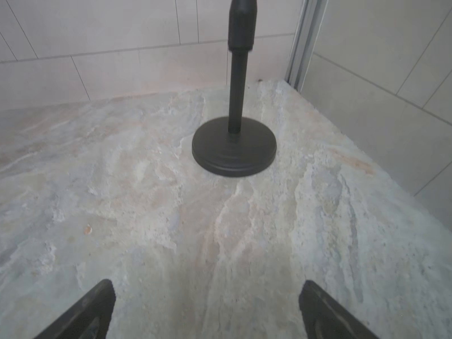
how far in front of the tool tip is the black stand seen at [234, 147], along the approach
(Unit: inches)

6.8 inches

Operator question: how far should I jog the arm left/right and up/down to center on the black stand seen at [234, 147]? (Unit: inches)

1.4 inches to the right / 0.5 inches up

